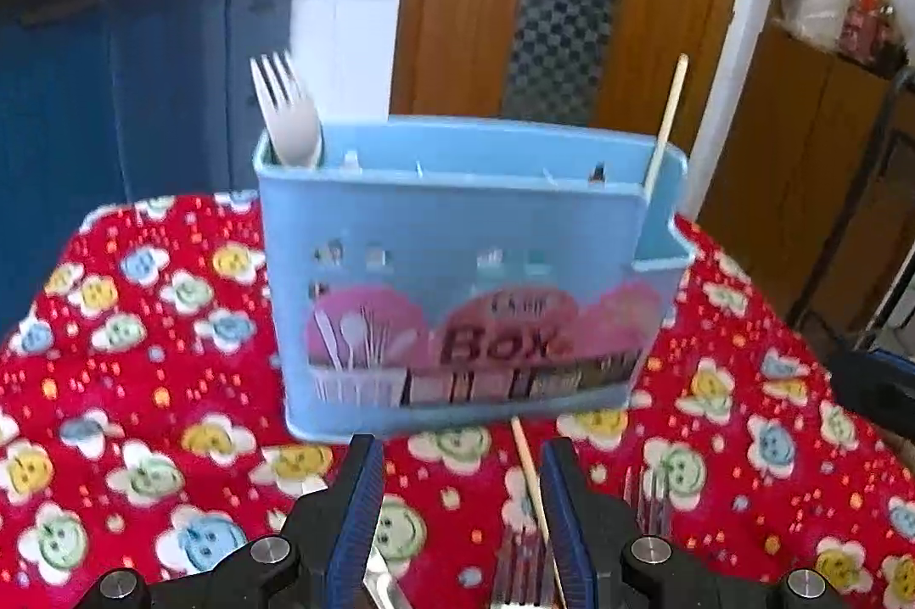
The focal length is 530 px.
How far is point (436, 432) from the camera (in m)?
0.247
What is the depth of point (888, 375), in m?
0.119
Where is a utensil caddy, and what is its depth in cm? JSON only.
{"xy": [456, 279], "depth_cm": 19.7}
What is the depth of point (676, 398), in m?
0.303
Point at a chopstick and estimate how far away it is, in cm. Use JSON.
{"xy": [521, 444], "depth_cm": 24.1}
